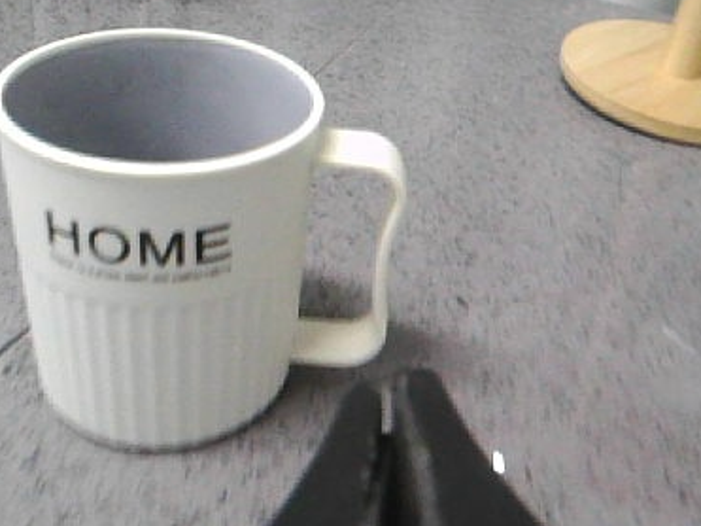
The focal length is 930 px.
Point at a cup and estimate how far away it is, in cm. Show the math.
Position in the image: (161, 150)
Edges: (176, 31), (249, 421)
Size in pixels = √((249 − 176)² + (421 − 31)²) = 397 px
Real size ≈ 11.3 cm
Depth = focal length × real size ÷ size in pixels = 930 × 11.3 ÷ 397 = 26.5 cm
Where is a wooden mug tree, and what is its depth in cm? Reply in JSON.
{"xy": [673, 80], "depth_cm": 49.0}
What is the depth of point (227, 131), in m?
0.275
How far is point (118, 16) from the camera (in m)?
0.509
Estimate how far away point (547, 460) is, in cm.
27.4
